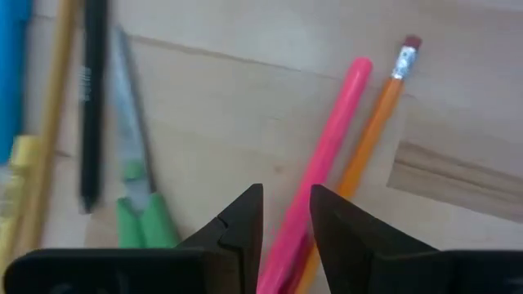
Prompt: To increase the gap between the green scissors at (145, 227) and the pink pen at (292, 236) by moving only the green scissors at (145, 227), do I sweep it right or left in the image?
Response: Left.

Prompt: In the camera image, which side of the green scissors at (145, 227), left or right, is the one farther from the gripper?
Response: Left.

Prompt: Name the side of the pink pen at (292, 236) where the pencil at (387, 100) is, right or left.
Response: Right.

